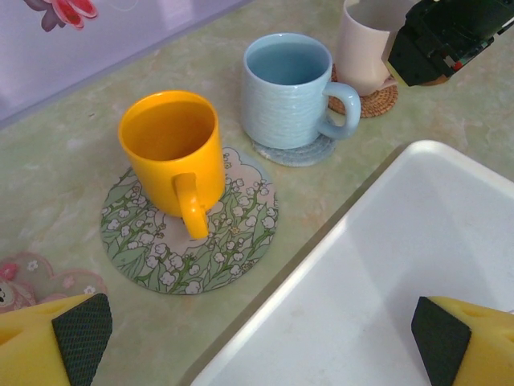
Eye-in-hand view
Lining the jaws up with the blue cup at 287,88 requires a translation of 0.9 inches right and 0.6 inches up.
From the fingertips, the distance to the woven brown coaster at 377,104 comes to 14.7 inches.
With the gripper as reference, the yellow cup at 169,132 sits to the left.
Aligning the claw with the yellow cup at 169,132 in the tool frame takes 3.6 inches left and 1.0 inches down.
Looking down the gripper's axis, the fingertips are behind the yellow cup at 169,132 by 8.9 inches.
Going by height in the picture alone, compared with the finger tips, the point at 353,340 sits lower.
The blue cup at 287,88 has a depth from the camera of 11.6 inches.
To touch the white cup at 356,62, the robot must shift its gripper 4.2 inches right, 1.1 inches up and 12.9 inches forward.
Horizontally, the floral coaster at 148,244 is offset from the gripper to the left.
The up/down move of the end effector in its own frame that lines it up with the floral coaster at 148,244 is 4.7 inches down.
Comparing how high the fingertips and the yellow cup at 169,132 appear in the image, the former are lower.
